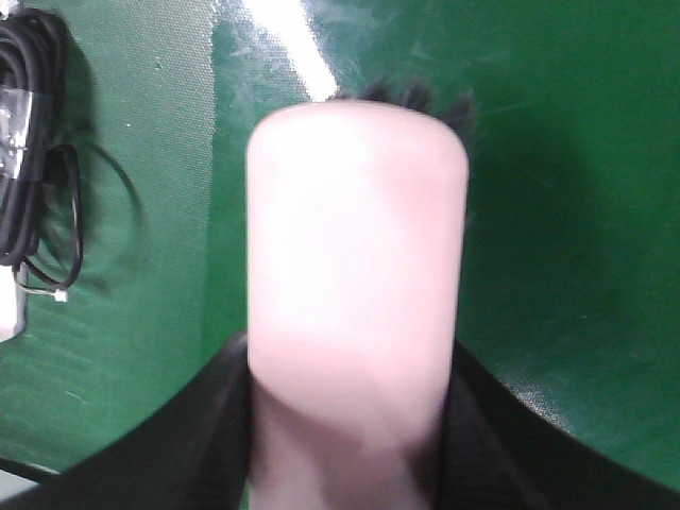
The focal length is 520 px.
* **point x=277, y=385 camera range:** 0.103 m
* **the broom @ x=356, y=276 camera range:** 0.095 m
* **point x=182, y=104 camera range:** 0.219 m
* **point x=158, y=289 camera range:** 0.248 m
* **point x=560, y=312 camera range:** 0.212 m
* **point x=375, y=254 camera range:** 0.095 m
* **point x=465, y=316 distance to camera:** 0.221 m
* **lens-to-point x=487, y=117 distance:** 0.195 m
